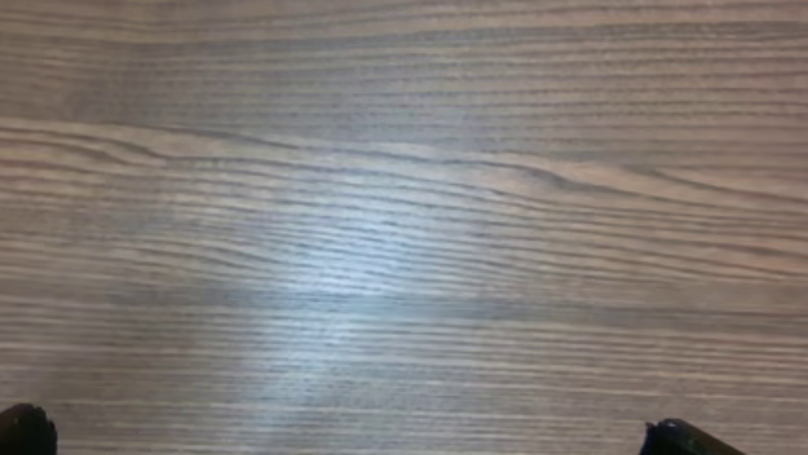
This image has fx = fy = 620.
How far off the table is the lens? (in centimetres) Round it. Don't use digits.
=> Twenty-eight centimetres
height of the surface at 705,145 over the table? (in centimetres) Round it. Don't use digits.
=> Zero centimetres
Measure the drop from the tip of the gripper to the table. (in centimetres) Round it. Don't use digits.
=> Eighteen centimetres
